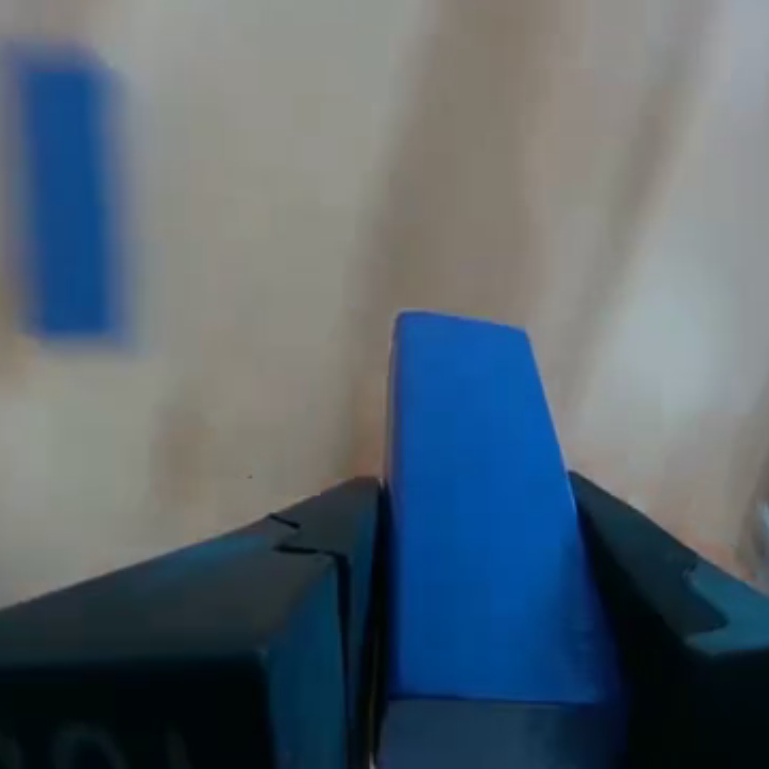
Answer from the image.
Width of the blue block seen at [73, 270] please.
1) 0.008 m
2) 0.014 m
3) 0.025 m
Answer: 3
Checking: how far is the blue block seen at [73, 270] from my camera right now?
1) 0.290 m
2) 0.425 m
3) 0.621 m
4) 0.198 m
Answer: 4
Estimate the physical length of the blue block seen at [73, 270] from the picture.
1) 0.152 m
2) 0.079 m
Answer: 2
